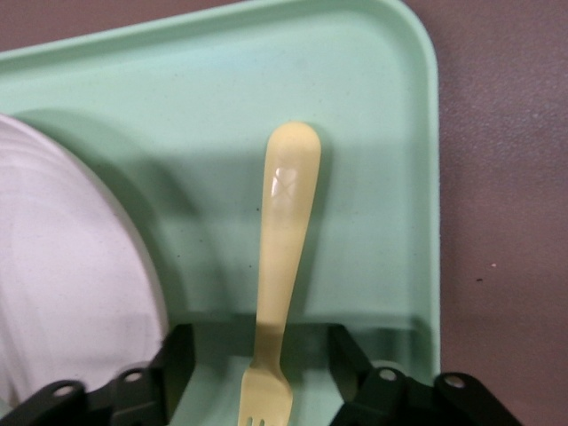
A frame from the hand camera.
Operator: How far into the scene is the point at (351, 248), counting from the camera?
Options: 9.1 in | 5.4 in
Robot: 5.4 in
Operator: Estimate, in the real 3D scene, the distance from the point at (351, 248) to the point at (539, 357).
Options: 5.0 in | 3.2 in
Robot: 3.2 in
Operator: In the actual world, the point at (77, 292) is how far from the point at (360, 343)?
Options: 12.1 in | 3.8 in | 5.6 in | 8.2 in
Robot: 5.6 in
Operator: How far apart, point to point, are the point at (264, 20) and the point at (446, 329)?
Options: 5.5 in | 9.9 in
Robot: 5.5 in
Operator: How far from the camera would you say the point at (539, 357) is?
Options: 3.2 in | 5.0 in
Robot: 5.0 in
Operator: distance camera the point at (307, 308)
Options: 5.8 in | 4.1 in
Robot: 5.8 in
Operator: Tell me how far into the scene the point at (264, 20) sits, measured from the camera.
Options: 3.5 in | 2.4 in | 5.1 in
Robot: 5.1 in
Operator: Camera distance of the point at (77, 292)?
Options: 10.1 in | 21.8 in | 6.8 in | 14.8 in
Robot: 6.8 in
